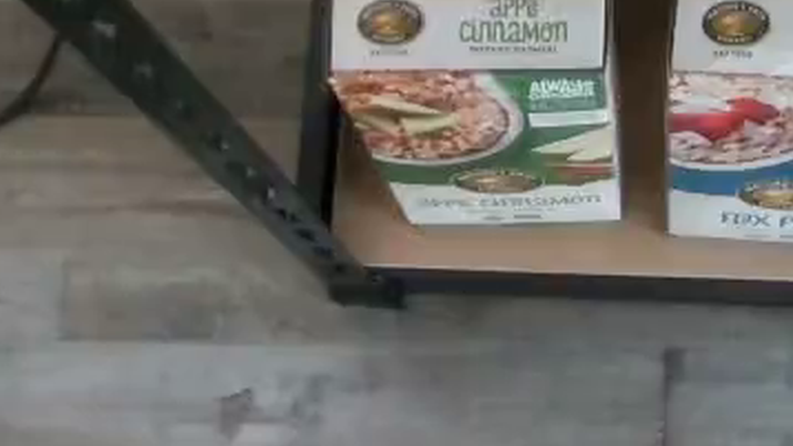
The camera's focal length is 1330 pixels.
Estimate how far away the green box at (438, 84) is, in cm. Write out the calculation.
Actual size ≈ 12.7 cm
Edges: (331, 88), (612, 80)
Size in pixels = sqrt((612 - 331)^2 + (88 - 80)^2) = 281 px
Depth = focal length * actual size / size in pixels = 1330 * 12.7 / 281 = 60.1 cm
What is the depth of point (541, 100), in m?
0.61
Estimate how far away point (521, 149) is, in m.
0.66
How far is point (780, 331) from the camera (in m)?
0.85
